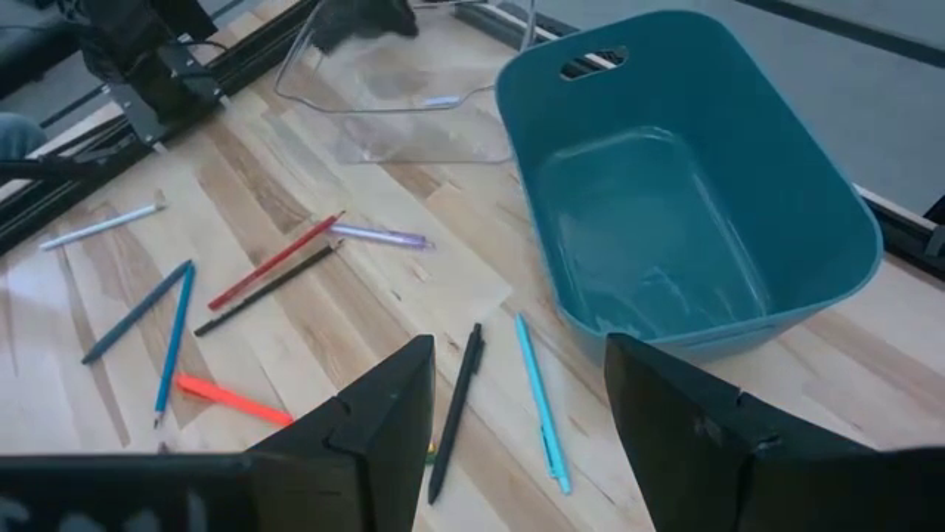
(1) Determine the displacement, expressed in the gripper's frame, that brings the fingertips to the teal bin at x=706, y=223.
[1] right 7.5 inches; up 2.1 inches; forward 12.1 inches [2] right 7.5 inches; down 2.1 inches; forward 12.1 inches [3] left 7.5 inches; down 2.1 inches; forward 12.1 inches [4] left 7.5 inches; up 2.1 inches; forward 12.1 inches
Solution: 2
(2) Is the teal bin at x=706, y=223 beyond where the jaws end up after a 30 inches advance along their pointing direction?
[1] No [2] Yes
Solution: 1
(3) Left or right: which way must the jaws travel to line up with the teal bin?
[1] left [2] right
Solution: 2
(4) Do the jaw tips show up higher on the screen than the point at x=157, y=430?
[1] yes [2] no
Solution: 1
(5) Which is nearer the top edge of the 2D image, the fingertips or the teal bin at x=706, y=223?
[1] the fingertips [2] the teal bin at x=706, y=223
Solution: 2
